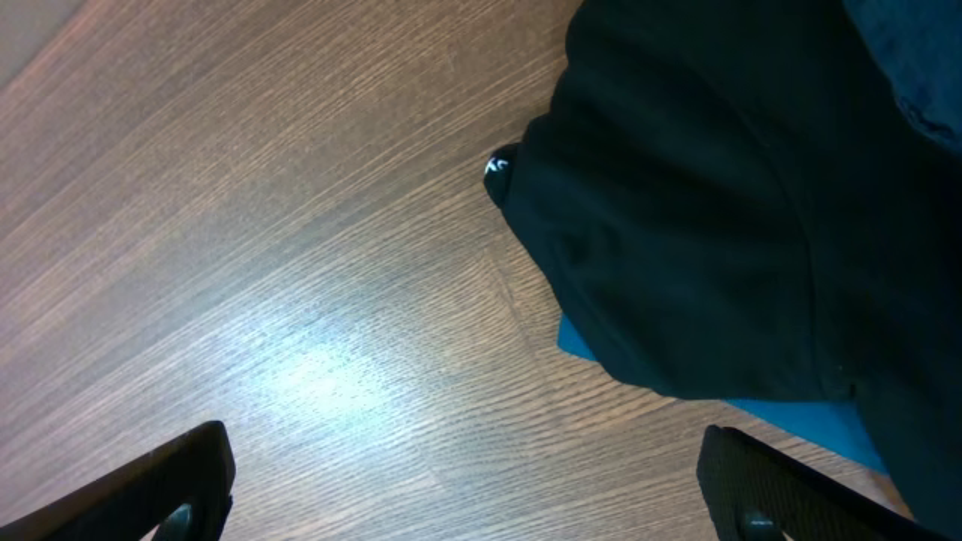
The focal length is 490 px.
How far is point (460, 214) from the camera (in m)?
0.247
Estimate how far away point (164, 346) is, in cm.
31.5
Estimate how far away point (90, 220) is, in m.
0.335
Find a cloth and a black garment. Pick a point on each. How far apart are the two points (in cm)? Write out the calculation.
Cloth: pixel (819, 421), depth ≈ 19.4 cm
Black garment: pixel (723, 193), depth ≈ 18.9 cm
Difference in the image plane ≈ 10.0 cm
Depth difference = 19.4 - 18.9 = 0.5 cm
Straight-line distance = √(difference in the image plane² + depth difference²) = √(10.0² + 0.5²) = 10.0 cm
